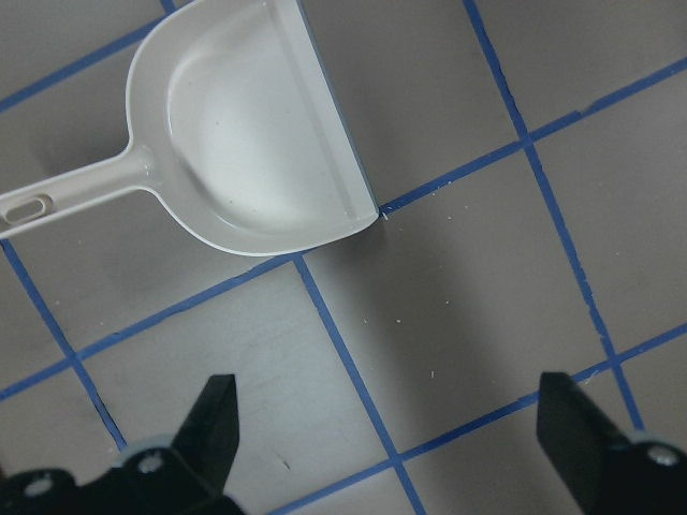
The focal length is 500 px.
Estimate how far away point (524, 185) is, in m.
0.47
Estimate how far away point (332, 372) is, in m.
0.50
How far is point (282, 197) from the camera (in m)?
0.47
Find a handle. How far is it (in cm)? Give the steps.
Pixel: (50, 199)
Opposite edges: (67, 172), (80, 209)
Size in the image = √((80 - 67)² + (209 - 172)²) = 39 px
True size ≈ 3.0 cm
Distance from the camera = focal length · true size / size in the image = 500 · 3.0 / 39 = 38.5 cm
